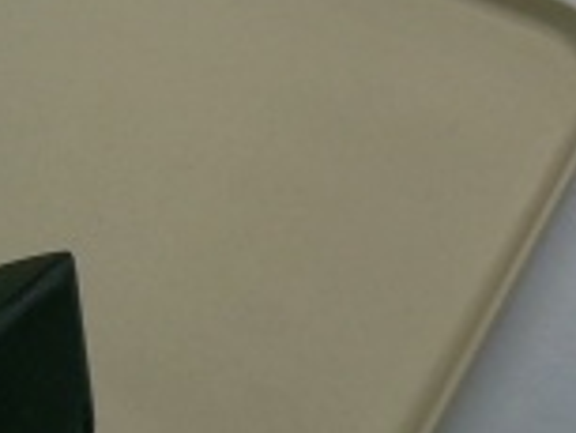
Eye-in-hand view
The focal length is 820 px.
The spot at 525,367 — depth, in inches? 8.7 in
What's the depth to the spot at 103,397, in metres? 0.229 m
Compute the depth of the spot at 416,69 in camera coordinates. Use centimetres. 28.1 cm
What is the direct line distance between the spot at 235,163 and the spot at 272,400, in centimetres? 8.1 cm
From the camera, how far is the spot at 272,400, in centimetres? 22.2 cm
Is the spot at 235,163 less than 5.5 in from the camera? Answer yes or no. no
